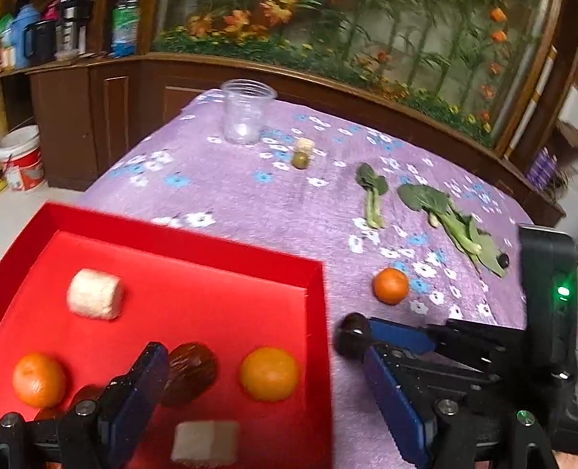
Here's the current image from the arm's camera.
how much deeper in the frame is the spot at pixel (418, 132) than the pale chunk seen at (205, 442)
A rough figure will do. 111 centimeters.
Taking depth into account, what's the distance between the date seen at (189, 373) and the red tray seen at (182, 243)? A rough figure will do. 10 centimeters.
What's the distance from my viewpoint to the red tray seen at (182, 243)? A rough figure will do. 21 centimeters.
